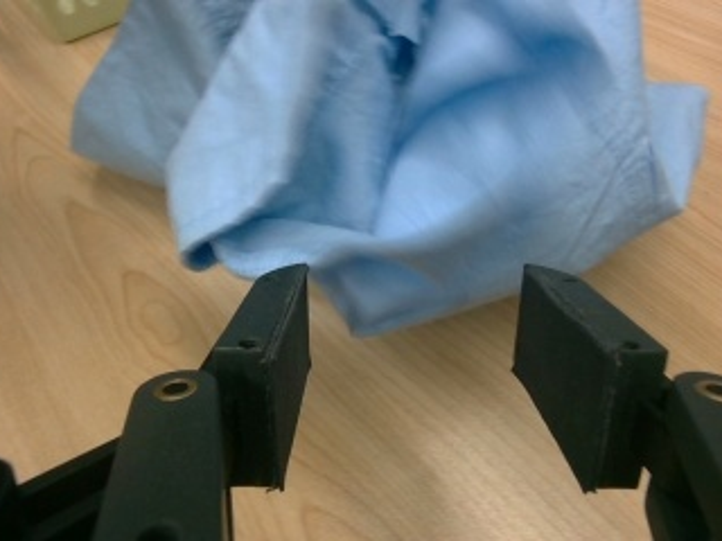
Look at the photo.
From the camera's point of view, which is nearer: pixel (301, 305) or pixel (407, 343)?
pixel (301, 305)
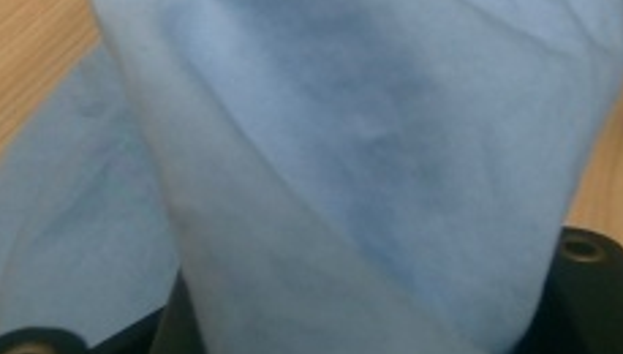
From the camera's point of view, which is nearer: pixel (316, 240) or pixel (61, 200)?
pixel (316, 240)
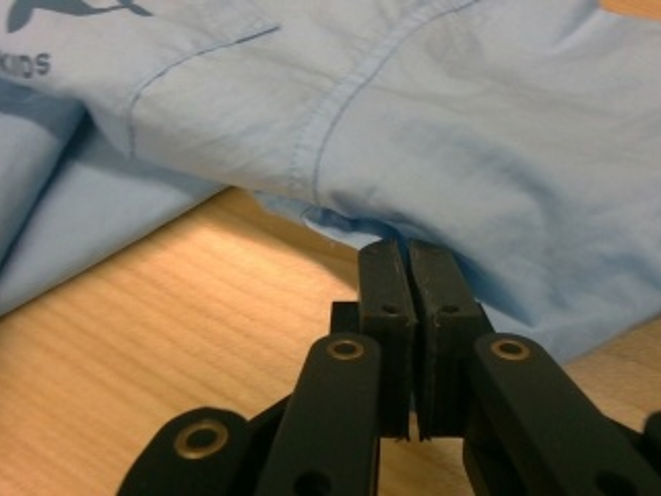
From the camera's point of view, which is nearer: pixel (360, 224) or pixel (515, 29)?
pixel (360, 224)
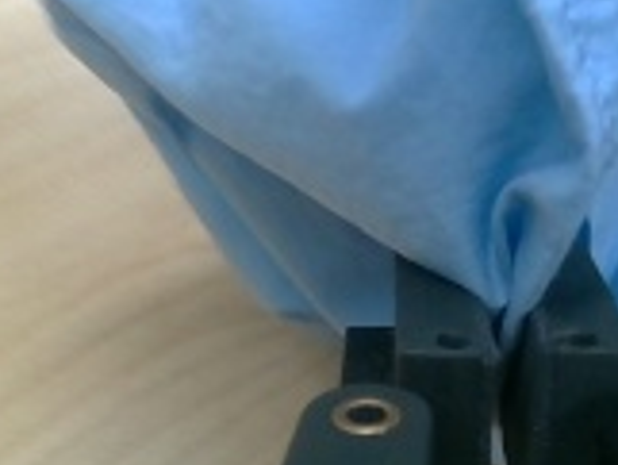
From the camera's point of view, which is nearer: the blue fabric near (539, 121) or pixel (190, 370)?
blue fabric near (539, 121)
